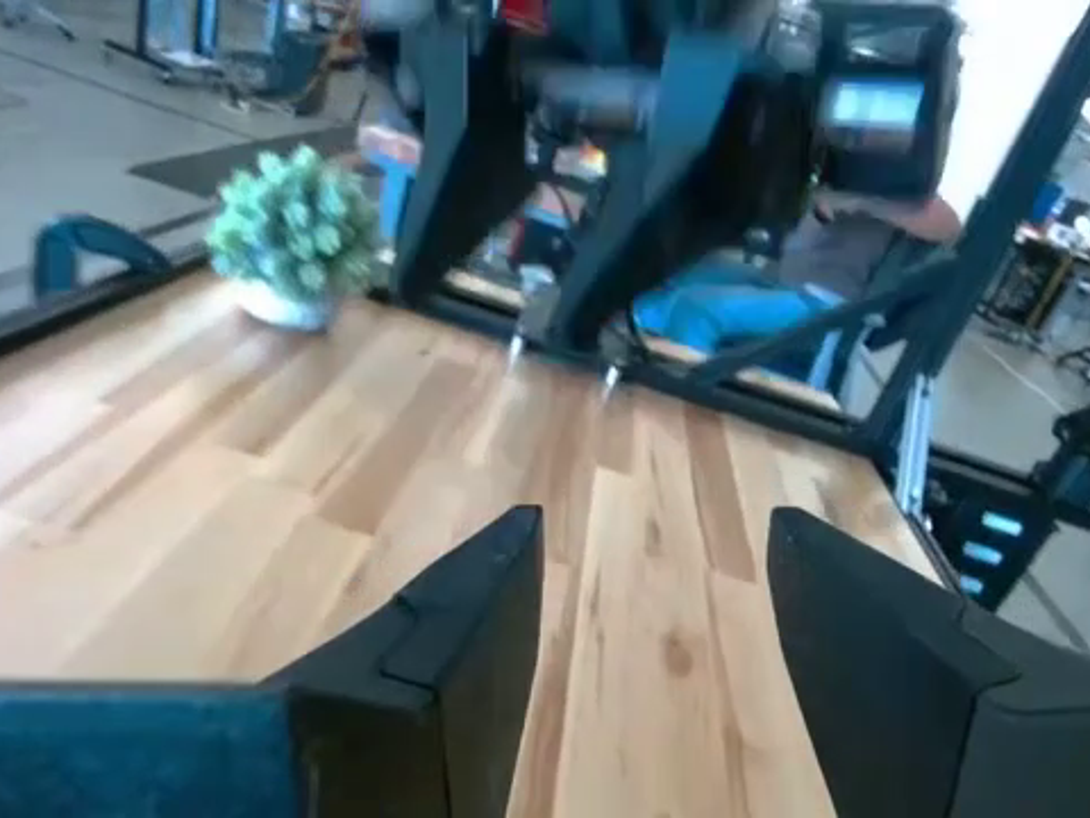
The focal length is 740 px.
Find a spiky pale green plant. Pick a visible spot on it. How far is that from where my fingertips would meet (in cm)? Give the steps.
Where the fingertips would meet: pixel (670, 544), depth ≈ 11.0 cm
Spiky pale green plant: pixel (296, 219), depth ≈ 59.0 cm
Forward = object depth - fingertip depth = 59.0 - 11.0 = 48.0 cm
Right of the fingertips ≈ -25.7 cm
Down from the fingertips ≈ -17.8 cm
Straight-line distance = sqrt(forward^2 + right^2 + down^2) = sqrt(48.0^2 + (-25.7)^2 + (-17.8)^2) = 57.3 cm
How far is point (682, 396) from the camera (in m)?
0.830
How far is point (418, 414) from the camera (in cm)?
60.7
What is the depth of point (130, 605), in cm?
35.5
